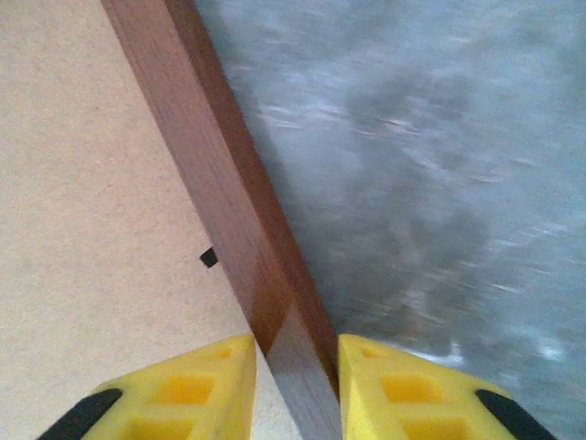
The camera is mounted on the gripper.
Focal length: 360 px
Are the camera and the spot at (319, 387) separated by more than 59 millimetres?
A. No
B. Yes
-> B
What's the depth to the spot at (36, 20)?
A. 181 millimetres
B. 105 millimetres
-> B
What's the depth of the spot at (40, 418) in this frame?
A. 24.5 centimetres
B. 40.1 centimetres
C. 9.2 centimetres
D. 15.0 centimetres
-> D
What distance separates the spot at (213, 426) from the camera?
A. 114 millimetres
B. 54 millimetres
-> B
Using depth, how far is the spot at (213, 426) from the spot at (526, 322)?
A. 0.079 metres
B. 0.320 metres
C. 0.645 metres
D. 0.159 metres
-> A
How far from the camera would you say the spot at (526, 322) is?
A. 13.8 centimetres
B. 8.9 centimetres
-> B
